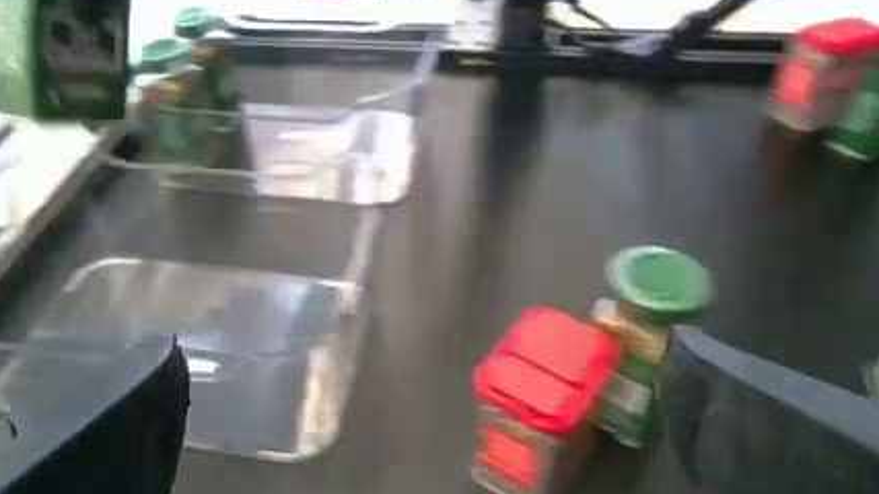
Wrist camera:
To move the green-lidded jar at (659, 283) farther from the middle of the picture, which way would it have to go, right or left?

Right.

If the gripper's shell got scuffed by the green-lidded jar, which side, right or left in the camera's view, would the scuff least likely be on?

Left.

